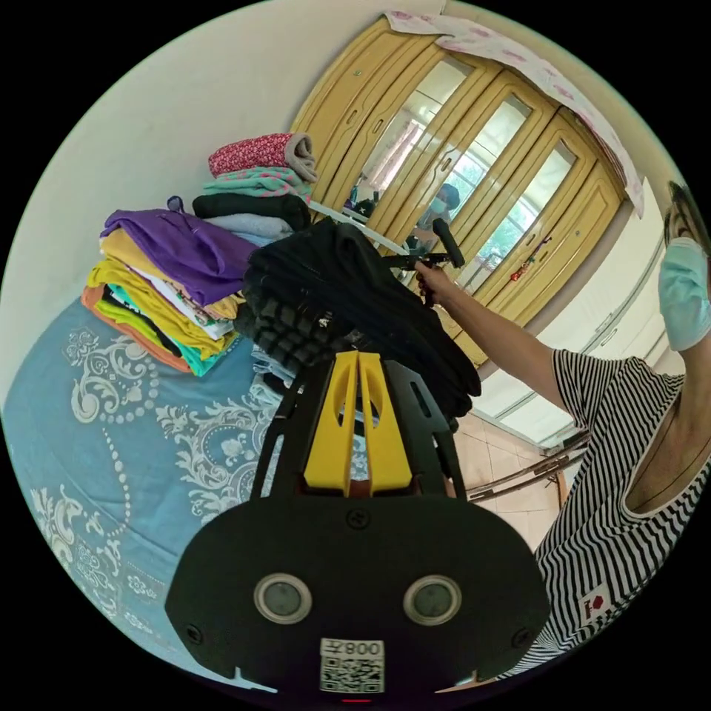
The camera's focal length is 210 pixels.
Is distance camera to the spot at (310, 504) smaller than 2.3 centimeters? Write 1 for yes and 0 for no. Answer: 0
